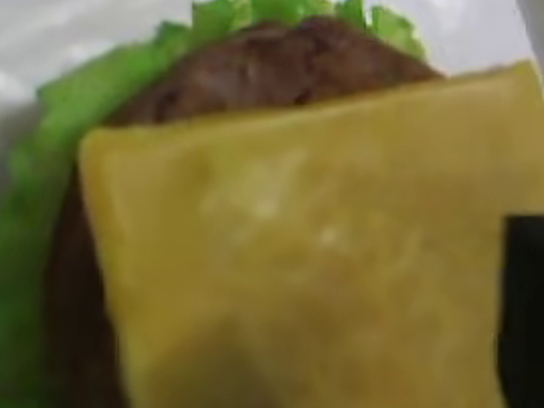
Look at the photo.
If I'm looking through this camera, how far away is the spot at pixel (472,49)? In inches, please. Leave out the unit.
9.5

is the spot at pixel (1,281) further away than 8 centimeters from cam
yes

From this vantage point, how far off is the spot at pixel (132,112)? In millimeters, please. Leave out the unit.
149

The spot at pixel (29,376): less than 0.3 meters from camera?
yes

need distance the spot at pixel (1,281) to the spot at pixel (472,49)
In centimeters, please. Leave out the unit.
13.4

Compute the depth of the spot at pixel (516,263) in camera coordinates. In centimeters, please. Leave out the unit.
12.0

